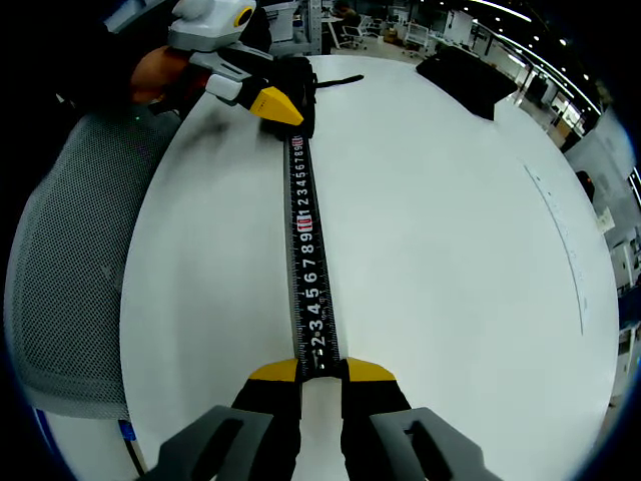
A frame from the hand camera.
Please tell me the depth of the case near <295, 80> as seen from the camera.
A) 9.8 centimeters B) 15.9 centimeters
B) 15.9 centimeters
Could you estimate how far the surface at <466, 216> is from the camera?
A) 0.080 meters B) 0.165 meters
B) 0.165 meters
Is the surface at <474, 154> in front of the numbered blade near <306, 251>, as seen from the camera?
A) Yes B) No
B) No
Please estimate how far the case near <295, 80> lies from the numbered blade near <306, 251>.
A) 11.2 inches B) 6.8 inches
B) 6.8 inches
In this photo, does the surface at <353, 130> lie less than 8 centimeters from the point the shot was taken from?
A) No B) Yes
A) No
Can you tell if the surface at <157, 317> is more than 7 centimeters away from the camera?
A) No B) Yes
B) Yes
